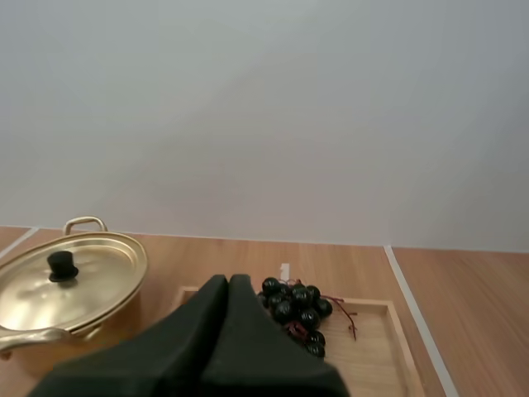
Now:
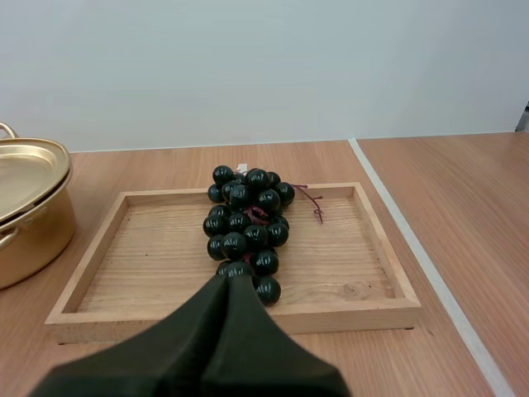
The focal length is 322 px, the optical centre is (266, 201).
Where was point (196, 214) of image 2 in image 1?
hidden
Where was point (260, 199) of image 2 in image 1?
[302, 317]
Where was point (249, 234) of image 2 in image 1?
hidden
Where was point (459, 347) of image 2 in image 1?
out of view
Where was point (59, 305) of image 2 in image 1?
out of view
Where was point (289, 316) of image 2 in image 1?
out of view
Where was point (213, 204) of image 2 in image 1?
hidden
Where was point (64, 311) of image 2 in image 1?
out of view
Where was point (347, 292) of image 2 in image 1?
out of view
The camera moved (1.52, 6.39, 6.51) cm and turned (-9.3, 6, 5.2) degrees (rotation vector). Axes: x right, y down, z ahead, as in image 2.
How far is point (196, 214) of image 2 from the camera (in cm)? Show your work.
In image 1: hidden, so can't triangulate
Estimated depth: about 33.5 cm
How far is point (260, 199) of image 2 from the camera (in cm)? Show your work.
In image 1: (302, 317)
Lens distortion: small
Without the rotation = (302, 317) rotated by (9.3, -6, -5.2) degrees = (275, 258)
Parallax in y = 258 - 199 = 59 px
Pixels from centre = 258 - 201 = 57 px
Depth = (focal length * move down - pixels from centre * move ahead) / parallax = (322 * 6.39 - 57 * 6.51) / 59 = (2057.58 - 371.07) / 59 = 1686.51 / 59 = 28.6 cm
